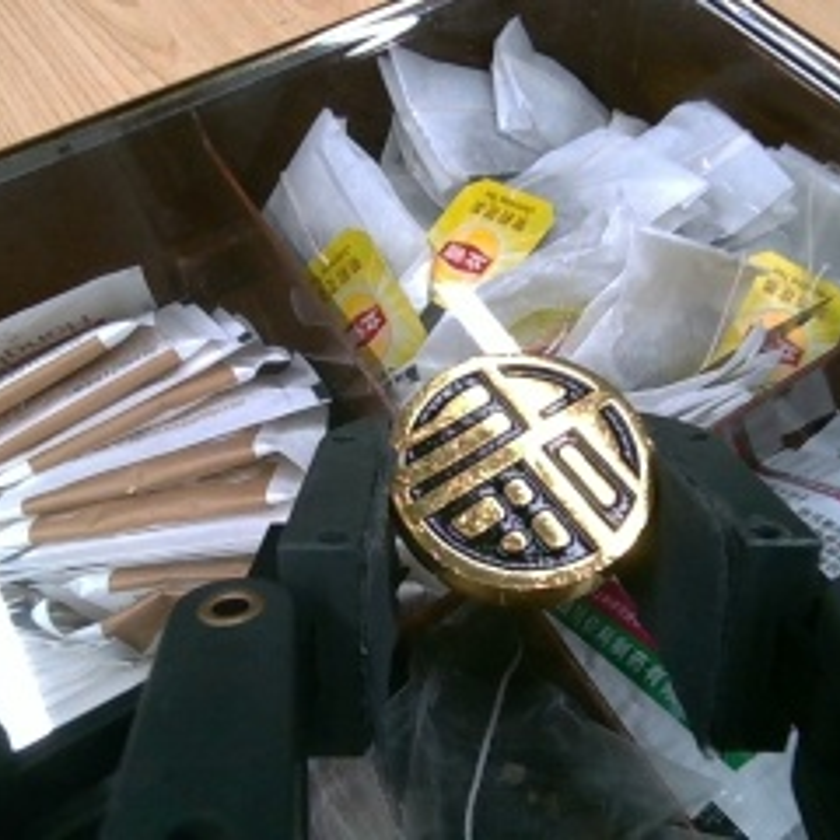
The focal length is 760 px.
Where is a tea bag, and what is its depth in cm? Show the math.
Pixel: (645, 334)
Edge pixels: (613, 283), (712, 342)
Size in the image = sqrt((712 - 613)^2 + (342 - 283)^2) = 115 px
Physical size: about 2.3 cm
Distance = focal length * physical size / size in the image = 760 * 2.3 / 115 = 15.2 cm
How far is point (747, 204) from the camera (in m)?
0.168
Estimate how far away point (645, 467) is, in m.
0.090
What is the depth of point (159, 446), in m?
0.147
